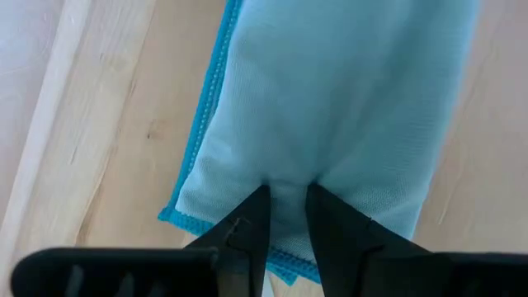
Distance from the fingertips to the light blue microfiber towel at (334,71): 5.2 cm.
